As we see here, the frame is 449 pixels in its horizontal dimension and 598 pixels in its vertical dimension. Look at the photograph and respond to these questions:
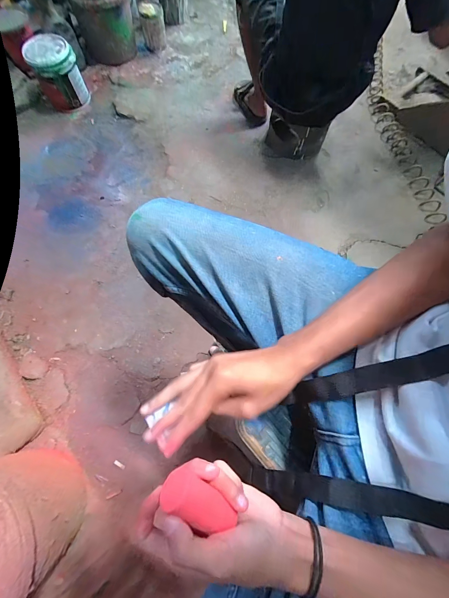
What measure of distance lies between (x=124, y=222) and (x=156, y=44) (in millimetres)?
1075

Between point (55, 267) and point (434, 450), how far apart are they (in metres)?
1.158

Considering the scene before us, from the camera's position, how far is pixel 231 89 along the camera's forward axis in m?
1.404

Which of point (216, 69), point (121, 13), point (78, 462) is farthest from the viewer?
point (216, 69)

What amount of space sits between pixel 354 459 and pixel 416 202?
1.232m

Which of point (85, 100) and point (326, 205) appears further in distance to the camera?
point (85, 100)

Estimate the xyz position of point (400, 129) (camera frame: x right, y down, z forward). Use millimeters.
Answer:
(791, -759, 1276)

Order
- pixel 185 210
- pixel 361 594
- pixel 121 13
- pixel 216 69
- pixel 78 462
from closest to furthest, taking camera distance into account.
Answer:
pixel 361 594, pixel 185 210, pixel 78 462, pixel 121 13, pixel 216 69

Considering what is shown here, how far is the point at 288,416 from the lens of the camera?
0.406 metres

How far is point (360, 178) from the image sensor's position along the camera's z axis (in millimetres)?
1192

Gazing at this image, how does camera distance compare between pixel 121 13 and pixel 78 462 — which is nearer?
pixel 78 462

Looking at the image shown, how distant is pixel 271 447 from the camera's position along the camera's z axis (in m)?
0.386

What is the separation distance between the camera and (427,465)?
0.775 feet

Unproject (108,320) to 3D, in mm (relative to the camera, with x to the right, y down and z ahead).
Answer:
(-396, 74, 970)

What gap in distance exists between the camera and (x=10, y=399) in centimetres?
81.4

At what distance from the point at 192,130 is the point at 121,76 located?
1.601 ft

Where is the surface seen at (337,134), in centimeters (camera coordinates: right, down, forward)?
(50.9, -74.2, 127.9)

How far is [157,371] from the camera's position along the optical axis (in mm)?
919

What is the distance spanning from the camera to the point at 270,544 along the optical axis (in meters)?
0.226

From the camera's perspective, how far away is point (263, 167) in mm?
1197

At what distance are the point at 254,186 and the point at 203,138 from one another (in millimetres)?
371

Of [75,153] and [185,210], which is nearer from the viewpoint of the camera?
[185,210]

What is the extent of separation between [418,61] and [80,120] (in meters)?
1.925
